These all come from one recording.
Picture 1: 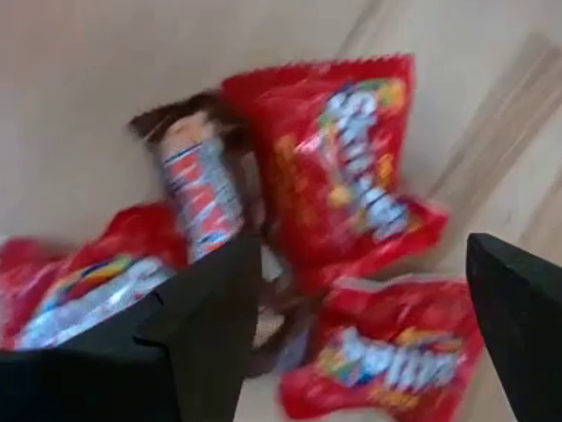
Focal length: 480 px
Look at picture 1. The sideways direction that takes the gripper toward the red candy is right.
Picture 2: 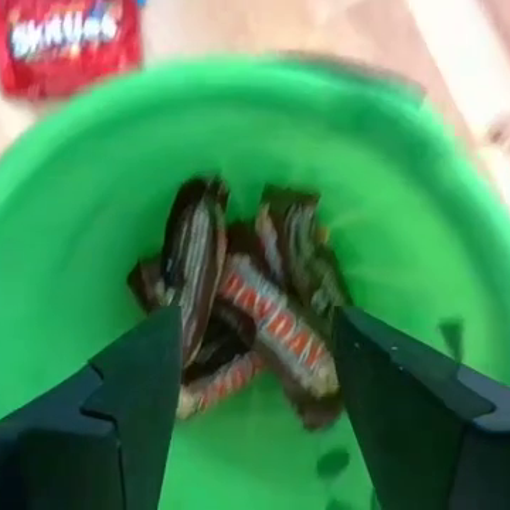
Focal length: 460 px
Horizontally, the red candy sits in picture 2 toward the left.
